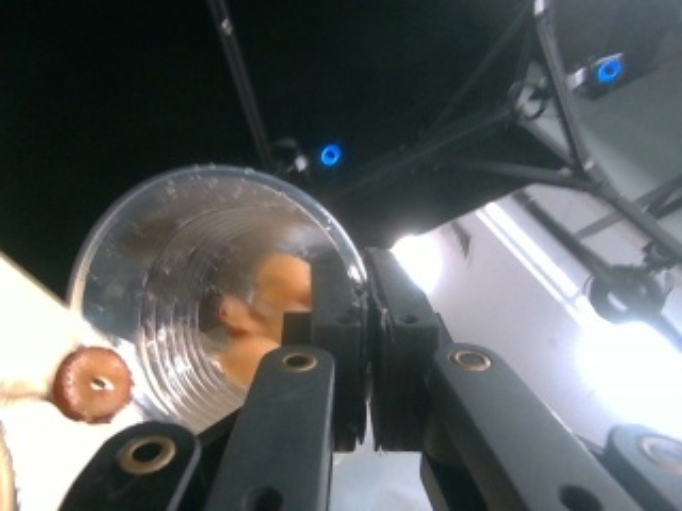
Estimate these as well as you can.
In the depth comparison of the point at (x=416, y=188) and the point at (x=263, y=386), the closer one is the point at (x=263, y=386).
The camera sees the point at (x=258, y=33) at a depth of 100.0 cm.
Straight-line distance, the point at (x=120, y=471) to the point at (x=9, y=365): 41.5 cm.
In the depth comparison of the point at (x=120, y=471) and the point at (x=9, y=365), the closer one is the point at (x=120, y=471).
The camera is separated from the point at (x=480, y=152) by 132.8 cm.
